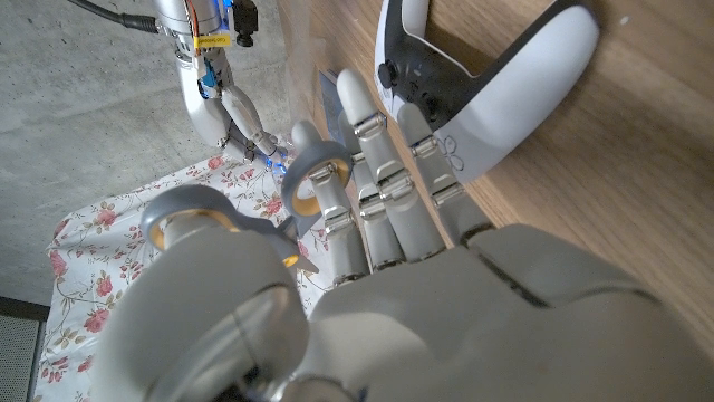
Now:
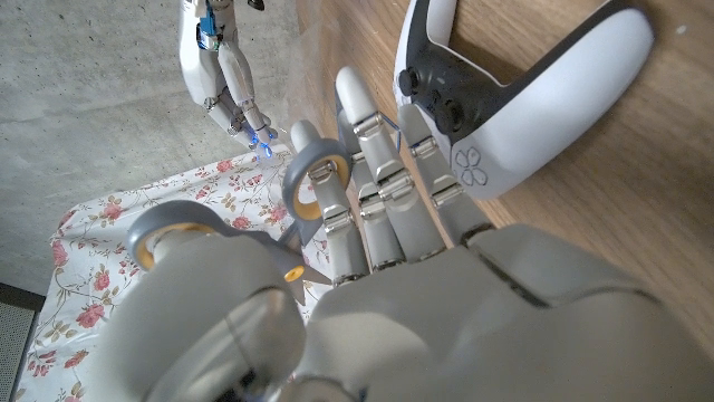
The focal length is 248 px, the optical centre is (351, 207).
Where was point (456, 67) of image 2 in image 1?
[431, 59]
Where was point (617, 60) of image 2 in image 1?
[568, 52]
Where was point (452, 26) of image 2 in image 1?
[427, 15]
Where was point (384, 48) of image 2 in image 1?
[364, 35]
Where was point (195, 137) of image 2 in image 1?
[183, 136]
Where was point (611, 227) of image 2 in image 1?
[575, 201]
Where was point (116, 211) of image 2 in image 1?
[110, 217]
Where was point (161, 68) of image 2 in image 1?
[140, 67]
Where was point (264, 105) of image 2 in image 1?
[250, 97]
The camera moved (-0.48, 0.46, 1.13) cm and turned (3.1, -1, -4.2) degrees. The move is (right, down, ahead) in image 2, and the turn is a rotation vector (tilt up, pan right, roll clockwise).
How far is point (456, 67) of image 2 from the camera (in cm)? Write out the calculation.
Match in image 1: (431, 59)
Lens distortion: small, but non-square pixels can throw off triangulation
Estimated depth ≈ 16.0 cm
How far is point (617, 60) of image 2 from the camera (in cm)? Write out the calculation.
Match in image 1: (568, 52)
Lens distortion: small, but non-square pixels can throw off triangulation
Estimated depth ≈ 10.1 cm
